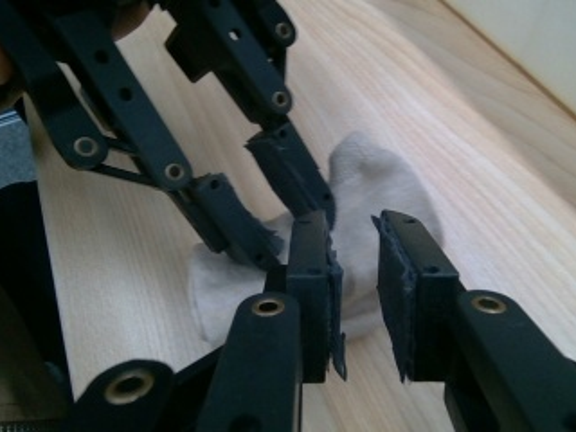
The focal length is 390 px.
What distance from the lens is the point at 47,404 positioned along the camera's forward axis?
205mm

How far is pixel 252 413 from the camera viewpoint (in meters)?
0.045

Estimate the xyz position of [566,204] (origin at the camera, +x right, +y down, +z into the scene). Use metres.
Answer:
(0.129, -0.005, 0.171)

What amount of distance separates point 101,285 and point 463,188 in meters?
0.169

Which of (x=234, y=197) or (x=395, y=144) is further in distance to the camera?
(x=395, y=144)

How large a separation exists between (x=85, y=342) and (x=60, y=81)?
10.6 centimetres

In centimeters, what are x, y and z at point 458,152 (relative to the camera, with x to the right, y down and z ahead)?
(8.6, -3.2, 19.2)

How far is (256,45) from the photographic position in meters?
0.127

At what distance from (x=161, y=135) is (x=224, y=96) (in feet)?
0.414

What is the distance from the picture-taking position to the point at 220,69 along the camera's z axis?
13.6 cm

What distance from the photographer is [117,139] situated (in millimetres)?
111

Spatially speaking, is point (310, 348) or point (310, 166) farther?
point (310, 166)

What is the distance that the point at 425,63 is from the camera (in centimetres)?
22.8

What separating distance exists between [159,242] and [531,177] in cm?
17.9

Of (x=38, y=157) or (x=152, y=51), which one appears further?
(x=152, y=51)

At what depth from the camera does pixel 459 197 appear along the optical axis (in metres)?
0.178

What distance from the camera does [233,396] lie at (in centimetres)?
4.7
